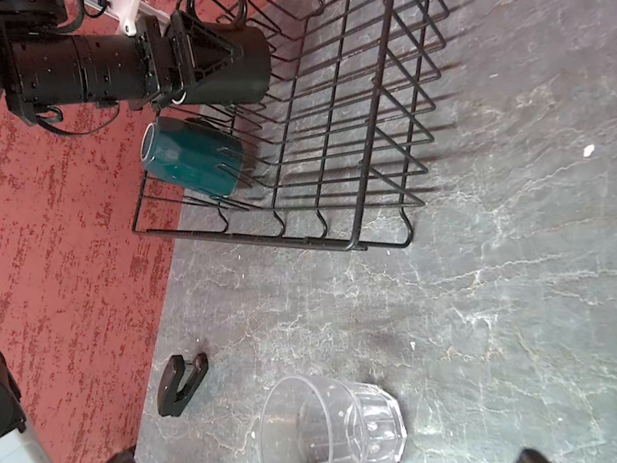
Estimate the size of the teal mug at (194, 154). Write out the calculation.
Physical span ≈ 12.5 cm
Endpoints: (143, 137), (242, 171)
Span in the image = √((242 - 143)² + (171 - 137)²) = 105 px
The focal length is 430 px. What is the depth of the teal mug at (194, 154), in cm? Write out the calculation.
Distance from the camera = focal length · physical span / span in the image = 430 · 12.5 / 105 = 51.2 cm
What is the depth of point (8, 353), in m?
0.675
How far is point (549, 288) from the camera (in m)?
0.283
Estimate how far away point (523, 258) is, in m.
0.300
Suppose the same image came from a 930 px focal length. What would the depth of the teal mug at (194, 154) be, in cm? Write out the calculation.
Distance from the camera = focal length · physical span / span in the image = 930 · 12.5 / 105 = 110.7 cm
